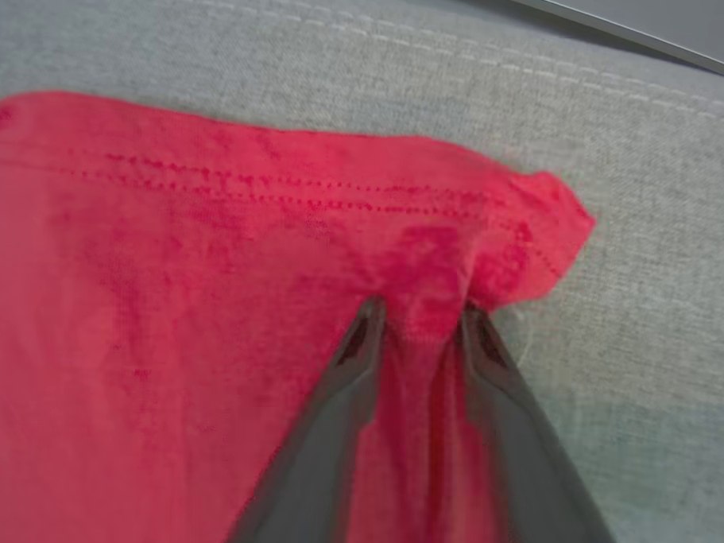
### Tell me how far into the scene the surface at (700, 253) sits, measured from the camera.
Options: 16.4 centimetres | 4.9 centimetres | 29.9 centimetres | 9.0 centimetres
9.0 centimetres

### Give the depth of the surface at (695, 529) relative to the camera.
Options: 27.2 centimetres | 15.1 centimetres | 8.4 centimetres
8.4 centimetres

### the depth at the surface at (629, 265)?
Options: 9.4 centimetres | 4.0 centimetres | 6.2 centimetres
9.4 centimetres

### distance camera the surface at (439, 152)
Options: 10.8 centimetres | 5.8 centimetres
10.8 centimetres

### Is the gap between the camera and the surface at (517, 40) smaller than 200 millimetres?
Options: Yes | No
Yes

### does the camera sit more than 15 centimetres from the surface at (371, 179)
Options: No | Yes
No

